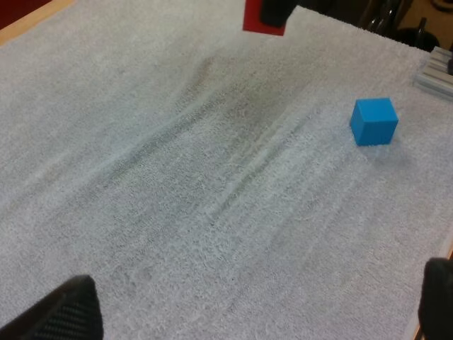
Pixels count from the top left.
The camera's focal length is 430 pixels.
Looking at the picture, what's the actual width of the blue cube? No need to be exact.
Around 5 cm, I'd say.
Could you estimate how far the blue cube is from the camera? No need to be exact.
Roughly 47 cm from the viewpoint.
